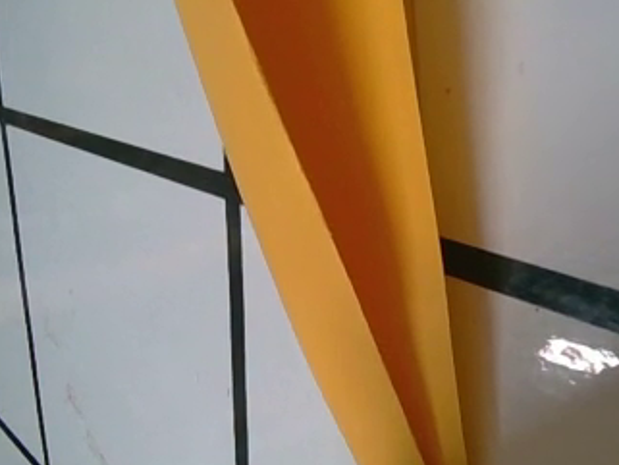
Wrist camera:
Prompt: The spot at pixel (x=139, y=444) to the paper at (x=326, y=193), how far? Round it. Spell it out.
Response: four inches

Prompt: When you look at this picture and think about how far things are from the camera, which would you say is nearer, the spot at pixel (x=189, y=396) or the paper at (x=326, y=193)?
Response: the paper at (x=326, y=193)

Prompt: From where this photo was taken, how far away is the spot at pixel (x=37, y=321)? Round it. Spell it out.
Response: eight inches

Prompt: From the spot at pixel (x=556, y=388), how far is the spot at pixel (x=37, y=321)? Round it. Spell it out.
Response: six inches

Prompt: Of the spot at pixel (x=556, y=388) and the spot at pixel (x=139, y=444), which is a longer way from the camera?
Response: the spot at pixel (x=139, y=444)

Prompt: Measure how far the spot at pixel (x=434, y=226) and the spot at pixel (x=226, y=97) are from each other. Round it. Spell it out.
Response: one inch

